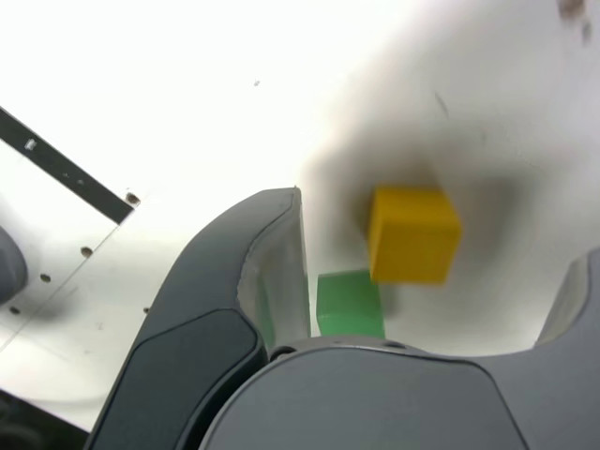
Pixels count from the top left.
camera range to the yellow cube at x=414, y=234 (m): 0.19
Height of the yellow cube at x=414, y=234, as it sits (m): 0.04
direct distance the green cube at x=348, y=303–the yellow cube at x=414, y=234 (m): 0.07
